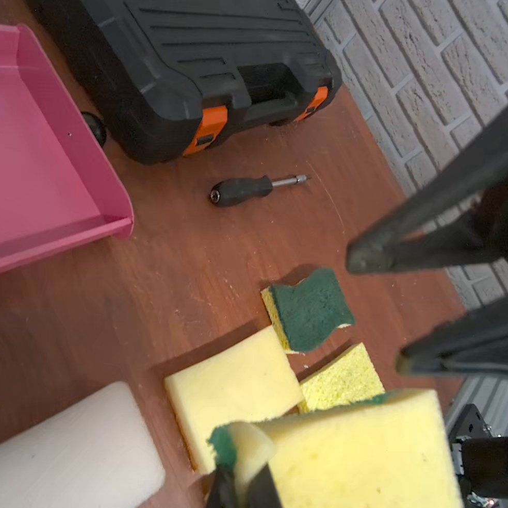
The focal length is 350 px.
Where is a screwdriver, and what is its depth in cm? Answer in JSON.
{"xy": [236, 189], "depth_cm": 37.2}
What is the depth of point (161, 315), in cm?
29.5
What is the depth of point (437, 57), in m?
0.61
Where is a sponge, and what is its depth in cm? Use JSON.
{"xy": [309, 309], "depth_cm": 37.1}
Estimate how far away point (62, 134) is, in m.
0.29
